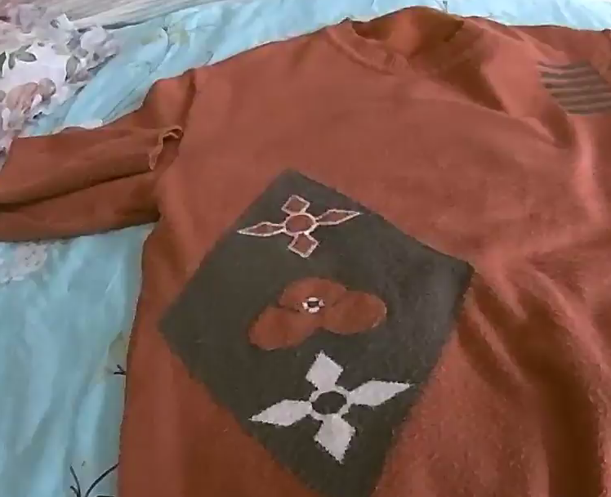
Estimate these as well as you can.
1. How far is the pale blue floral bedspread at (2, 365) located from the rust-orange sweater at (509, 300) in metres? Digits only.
0.312
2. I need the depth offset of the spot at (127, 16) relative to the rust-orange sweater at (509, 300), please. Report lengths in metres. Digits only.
0.428
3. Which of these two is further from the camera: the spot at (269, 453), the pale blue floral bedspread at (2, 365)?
pale blue floral bedspread at (2, 365)
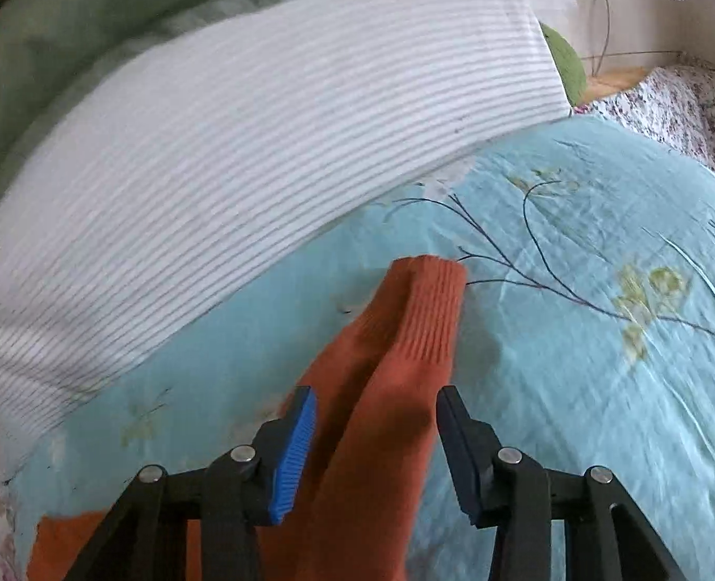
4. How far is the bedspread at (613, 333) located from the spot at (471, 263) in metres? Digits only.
0.092
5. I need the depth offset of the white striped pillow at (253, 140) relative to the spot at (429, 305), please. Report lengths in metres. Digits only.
0.067
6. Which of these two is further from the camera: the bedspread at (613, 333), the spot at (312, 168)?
spot at (312, 168)
